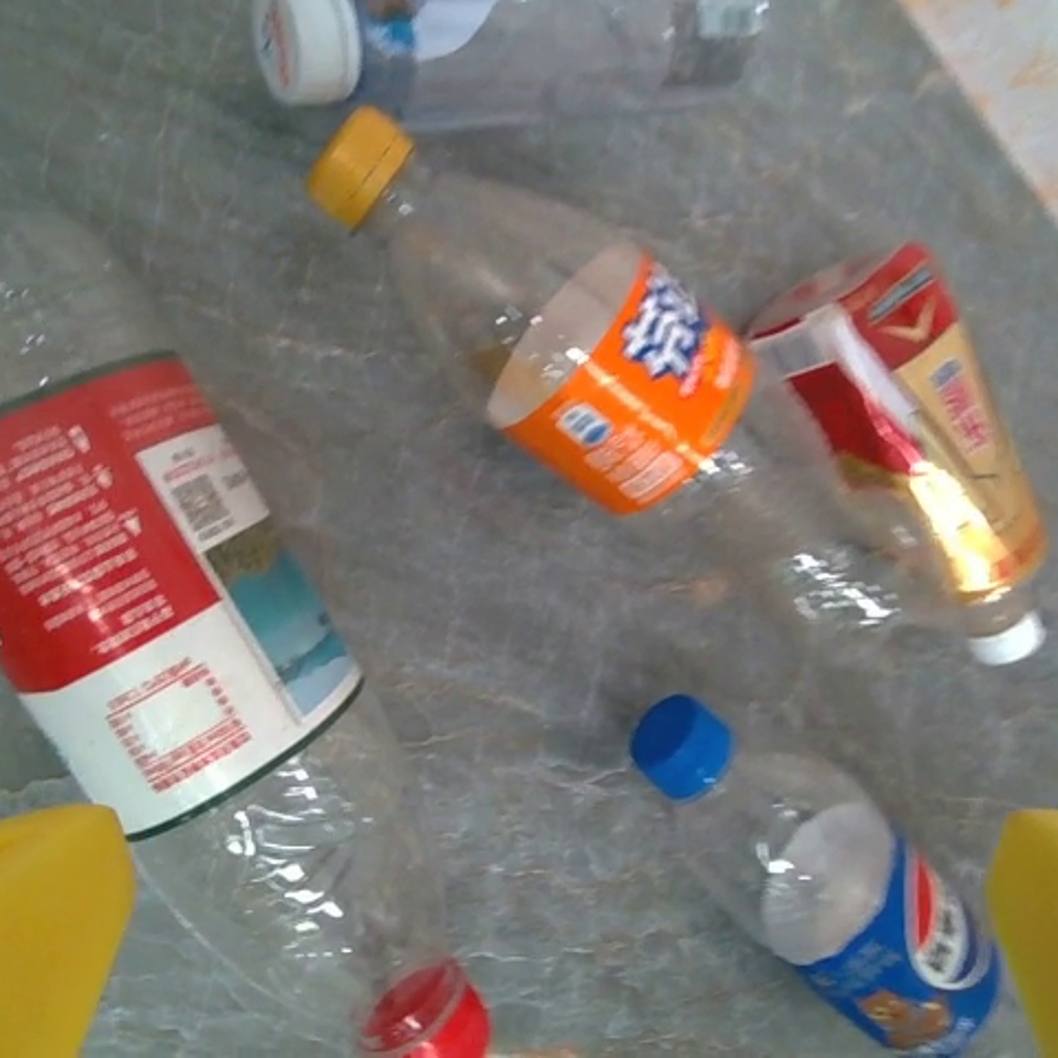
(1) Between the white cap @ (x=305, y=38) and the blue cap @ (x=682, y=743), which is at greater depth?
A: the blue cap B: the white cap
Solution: A
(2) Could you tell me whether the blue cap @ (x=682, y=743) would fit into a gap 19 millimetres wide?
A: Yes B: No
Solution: B
